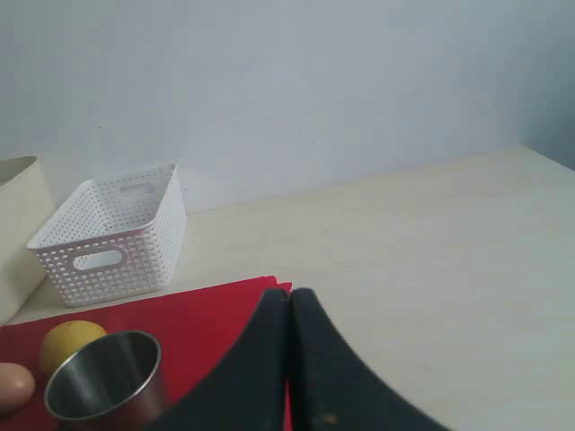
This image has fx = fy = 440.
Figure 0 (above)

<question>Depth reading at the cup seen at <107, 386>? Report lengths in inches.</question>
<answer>The depth is 13.2 inches.</answer>
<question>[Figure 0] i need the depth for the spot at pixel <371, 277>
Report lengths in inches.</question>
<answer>Its depth is about 18.8 inches.</answer>
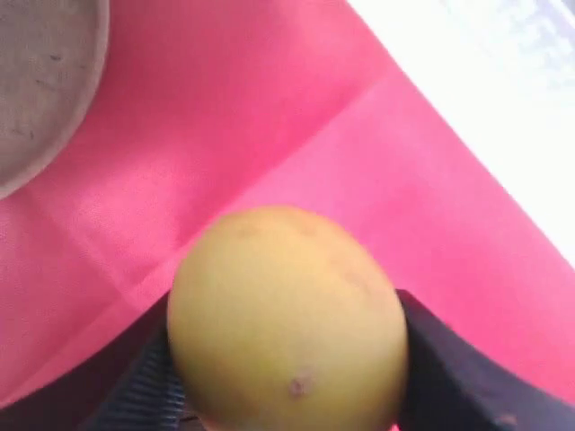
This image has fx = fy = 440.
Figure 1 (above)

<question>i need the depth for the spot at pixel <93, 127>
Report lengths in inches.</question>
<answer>6.7 inches from the camera.</answer>
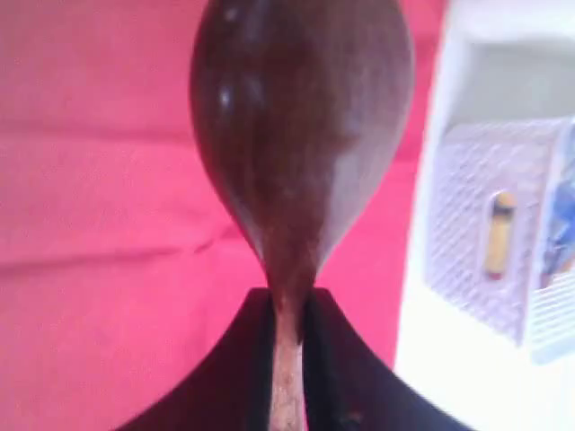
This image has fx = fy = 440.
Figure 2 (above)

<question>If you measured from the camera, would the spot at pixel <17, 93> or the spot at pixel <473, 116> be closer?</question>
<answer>The spot at pixel <17, 93> is closer to the camera.</answer>
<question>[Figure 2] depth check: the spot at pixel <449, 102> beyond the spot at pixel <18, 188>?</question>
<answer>yes</answer>
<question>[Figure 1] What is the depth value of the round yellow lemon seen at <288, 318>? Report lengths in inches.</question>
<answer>The depth is 3.2 inches.</answer>
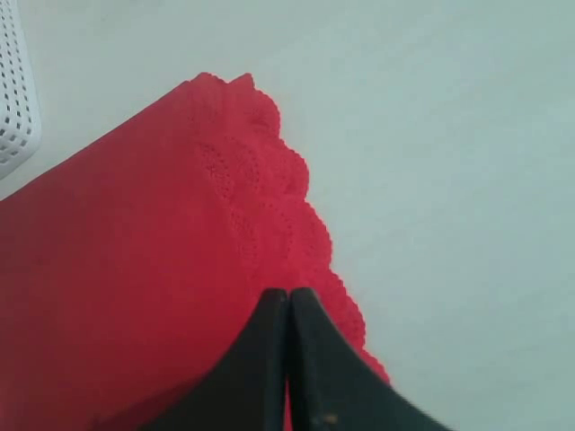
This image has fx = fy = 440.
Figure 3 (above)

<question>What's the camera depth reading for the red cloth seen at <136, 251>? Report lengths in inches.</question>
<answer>The camera is 8.3 inches from the red cloth seen at <136, 251>.</answer>
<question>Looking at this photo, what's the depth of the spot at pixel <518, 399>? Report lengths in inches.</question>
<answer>It's about 6.0 inches away.</answer>
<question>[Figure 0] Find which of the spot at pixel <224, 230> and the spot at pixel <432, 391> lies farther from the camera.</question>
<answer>I think the spot at pixel <224, 230>.</answer>
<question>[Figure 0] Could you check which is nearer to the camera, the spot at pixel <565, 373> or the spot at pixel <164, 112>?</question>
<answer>It looks like the spot at pixel <565, 373> is nearer.</answer>
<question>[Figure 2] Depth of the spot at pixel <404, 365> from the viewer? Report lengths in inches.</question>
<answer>Estimated at 13.2 inches.</answer>
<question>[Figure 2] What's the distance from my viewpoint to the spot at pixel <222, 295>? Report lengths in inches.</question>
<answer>Close to 9.8 inches.</answer>
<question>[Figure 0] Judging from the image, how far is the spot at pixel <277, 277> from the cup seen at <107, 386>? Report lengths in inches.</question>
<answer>Around 8.6 inches, point to point.</answer>
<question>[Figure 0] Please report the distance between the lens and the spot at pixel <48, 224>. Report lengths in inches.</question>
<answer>It's roughly 21.0 inches from the lens.</answer>
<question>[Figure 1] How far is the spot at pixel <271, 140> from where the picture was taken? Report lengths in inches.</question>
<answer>The spot at pixel <271, 140> sits about 6.7 inches away.</answer>
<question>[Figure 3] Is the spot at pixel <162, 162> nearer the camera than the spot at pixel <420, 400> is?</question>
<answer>no</answer>
